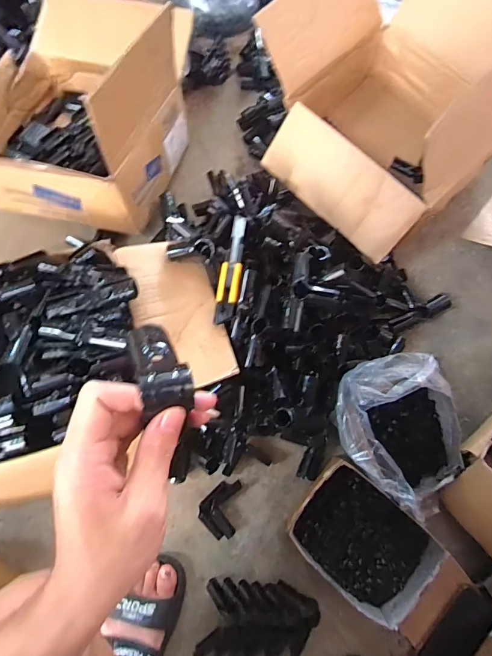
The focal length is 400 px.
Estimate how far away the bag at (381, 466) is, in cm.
65.4
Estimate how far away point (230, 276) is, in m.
0.650
